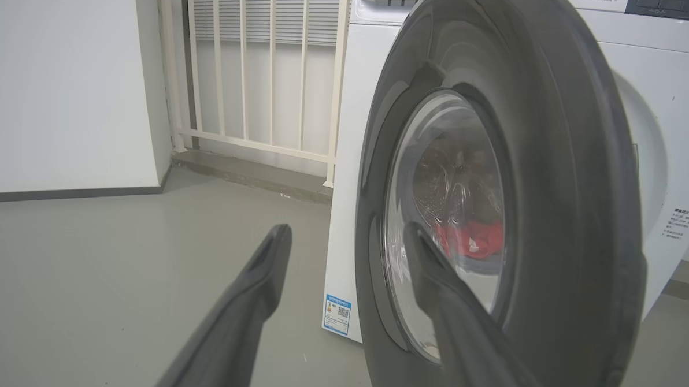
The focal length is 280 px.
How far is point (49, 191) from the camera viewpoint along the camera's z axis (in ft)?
4.362

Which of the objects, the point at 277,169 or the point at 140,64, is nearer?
the point at 140,64

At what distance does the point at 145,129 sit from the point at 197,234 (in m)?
0.681

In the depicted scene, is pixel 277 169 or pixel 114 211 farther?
pixel 277 169

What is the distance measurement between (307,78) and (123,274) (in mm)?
1166

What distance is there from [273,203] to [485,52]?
1425 millimetres

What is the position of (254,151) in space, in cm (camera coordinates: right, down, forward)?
(-56.5, -26.2, 179.8)

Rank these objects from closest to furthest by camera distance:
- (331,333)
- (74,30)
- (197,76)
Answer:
(331,333) → (74,30) → (197,76)

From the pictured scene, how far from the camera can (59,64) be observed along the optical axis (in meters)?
1.204

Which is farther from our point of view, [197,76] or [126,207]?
[197,76]

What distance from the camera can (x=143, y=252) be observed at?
1009 millimetres

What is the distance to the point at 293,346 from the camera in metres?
0.698

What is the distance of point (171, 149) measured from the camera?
1798 mm

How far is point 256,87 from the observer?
158.8 cm

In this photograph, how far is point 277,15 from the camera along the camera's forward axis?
141.2 cm

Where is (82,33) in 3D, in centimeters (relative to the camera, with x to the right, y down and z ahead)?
(-114.3, -70.3, 120.0)

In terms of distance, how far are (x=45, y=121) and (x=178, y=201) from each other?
2.218ft

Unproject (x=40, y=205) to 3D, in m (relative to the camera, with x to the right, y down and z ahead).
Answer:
(-1.433, 0.053, 1.267)

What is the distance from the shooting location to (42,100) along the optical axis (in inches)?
48.13

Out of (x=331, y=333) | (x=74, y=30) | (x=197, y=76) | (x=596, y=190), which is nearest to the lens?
(x=596, y=190)

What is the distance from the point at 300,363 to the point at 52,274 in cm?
86.9

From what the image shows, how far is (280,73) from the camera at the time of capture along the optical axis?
1514mm

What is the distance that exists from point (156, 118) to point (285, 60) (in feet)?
2.515
